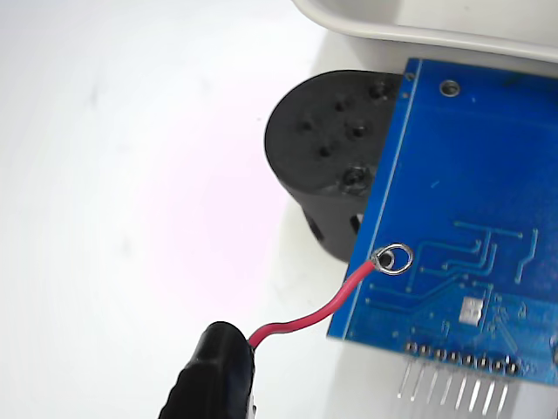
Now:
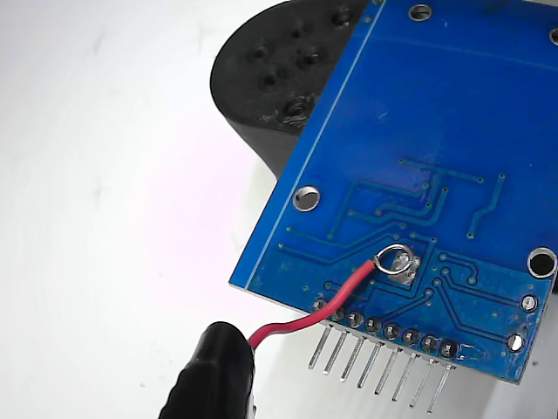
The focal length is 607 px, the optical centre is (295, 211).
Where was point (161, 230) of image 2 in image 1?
[194, 281]
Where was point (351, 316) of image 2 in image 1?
[438, 353]
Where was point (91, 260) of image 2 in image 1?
[124, 313]
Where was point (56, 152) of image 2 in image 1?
[65, 207]
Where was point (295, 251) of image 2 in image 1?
[380, 304]
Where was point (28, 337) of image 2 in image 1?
[67, 391]
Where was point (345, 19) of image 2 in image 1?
[381, 92]
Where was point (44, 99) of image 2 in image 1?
[40, 152]
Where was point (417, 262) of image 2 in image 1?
[480, 304]
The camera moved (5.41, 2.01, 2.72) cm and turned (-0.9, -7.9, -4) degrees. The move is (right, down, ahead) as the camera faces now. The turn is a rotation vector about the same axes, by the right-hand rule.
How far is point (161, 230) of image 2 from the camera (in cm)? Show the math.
Same point in image 1: (194, 281)
Lens distortion: small
Corrected for the turn = (194, 281) rotated by (0.9, 7.9, 4) degrees = (274, 266)
Parallax in x = 274 - 161 = 113 px
Pixels from centre = 274 - 295 = -21 px
Depth = (focal length * move right - pixels from centre * move ahead) / parallax = (607 * 5.41 - (-21) * 2.72) / 113 = (3283.87 - (-57.12)) / 113 = 3340.99 / 113 = 29.6 cm
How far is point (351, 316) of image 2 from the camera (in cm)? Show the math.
Same point in image 1: (438, 353)
Lens distortion: too large to triangulate
Depth ~ 15.3 cm
